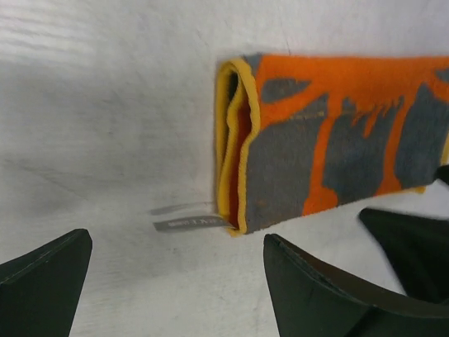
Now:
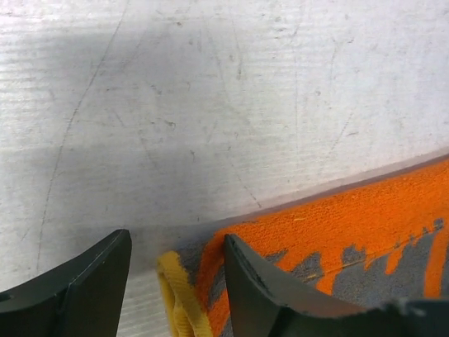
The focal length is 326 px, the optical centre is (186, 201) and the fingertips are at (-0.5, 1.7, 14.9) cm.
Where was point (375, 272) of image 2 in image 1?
[357, 130]
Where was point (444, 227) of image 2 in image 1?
[404, 103]
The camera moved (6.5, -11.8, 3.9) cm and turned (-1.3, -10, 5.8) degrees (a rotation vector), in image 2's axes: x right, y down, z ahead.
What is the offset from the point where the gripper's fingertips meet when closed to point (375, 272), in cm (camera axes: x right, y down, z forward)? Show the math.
In image 1: (357, 130)
Lens distortion: small
Without the rotation = (357, 130) rotated by (1.3, 10, -5.8) degrees = (429, 91)
Disparity in y = 91 - 272 = -181 px
Pixels from centre = 91 - 201 = -110 px
Depth = (focal length · move down - pixels from centre · move ahead) / disparity = (326 · (-11.8) - (-110) · 3.9) / (-181) = (-3846.8 - (-429)) / (-181) = -3417.8 / (-181) = 18.9 cm
Right of the camera = (x - centre x) · depth / focal length = (375 - 186) · 18.9 / 326 = 11.0 cm
Down from the camera = (y - centre y) · depth / focal length = (272 - 201) · 18.9 / 326 = 4.1 cm
Offset = (right, down, depth) - fingertips = (11.0, 4.1, 18.9) - (-0.5, 1.7, 14.9) = (11.5, 2.4, 4.0) cm
Between the fingers? no
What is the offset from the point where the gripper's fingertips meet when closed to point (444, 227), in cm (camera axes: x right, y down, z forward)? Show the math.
In image 1: (404, 103)
Lens distortion: small
Without the rotation = (404, 103) rotated by (1.3, 10, -5.8) degrees = (487, 51)
Disparity in y = 51 - 227 = -176 px
Pixels from centre = 51 - 201 = -150 px
Depth = (focal length · move down - pixels from centre · move ahead) / disparity = (326 · (-11.8) - (-150) · 3.9) / (-176) = (-3846.8 - (-585)) / (-176) = -3261.8 / (-176) = 18.5 cm
Right of the camera ≈ 14.9 cm
Down from the camera ≈ 1.5 cm
Offset = (right, down, depth) - fingertips = (14.9, 1.5, 18.5) - (-0.5, 1.7, 14.9) = (15.4, -0.2, 3.6) cm
Between the fingers? no
